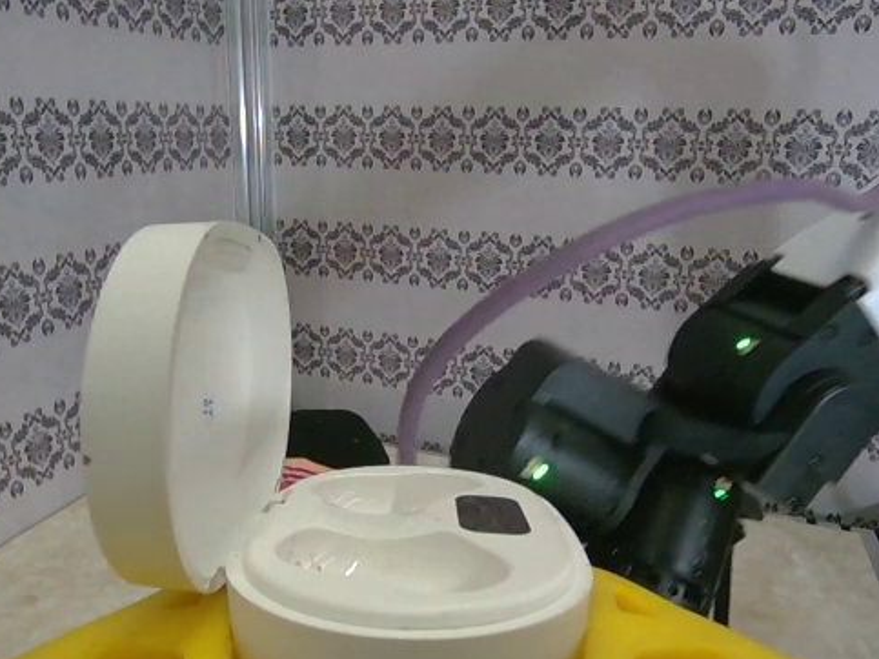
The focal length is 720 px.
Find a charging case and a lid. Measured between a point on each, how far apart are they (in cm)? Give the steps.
Charging case: at (406, 601), depth ≈ 7.2 cm
Lid: at (197, 501), depth ≈ 8.5 cm
Difference across the image ≈ 2.6 cm
Depth difference = 8.5 − 7.2 = 1.3 cm
Distance = √(difference across the image² + depth difference²) = √(2.6² + 1.3²) = 2.9 cm
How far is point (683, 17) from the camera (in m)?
0.674
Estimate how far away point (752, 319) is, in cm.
29.4
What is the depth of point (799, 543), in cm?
63.6
